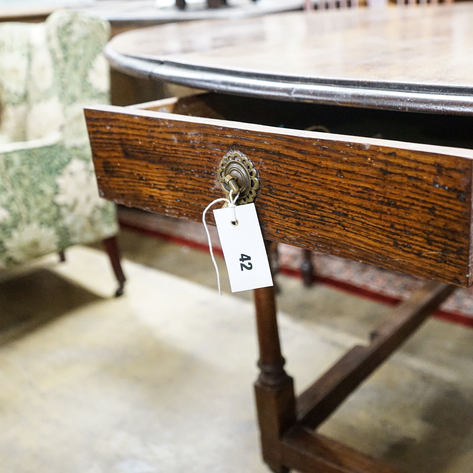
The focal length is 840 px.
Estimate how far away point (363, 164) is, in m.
0.682
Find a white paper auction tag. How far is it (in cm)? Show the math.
Position in the image: (243, 248)
Edges: (230, 208), (254, 288)
Span in pixels = √((254 − 230)² + (288 − 208)²) = 84 px
Real span ≈ 7.8 cm
Depth = focal length × real span / span in pixels = 840 × 7.8 / 84 = 78.0 cm
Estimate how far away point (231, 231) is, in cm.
77.5
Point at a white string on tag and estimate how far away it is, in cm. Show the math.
Position in the image: (207, 231)
Edges: (217, 291), (230, 190)
Span in pixels = √((230 − 217)² + (291 − 190)²) = 102 px
Real span ≈ 9.3 cm
Depth = focal length × real span / span in pixels = 840 × 9.3 / 102 = 76.6 cm
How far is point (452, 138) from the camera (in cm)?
99.7
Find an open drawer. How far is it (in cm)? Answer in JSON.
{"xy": [344, 175], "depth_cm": 69.7}
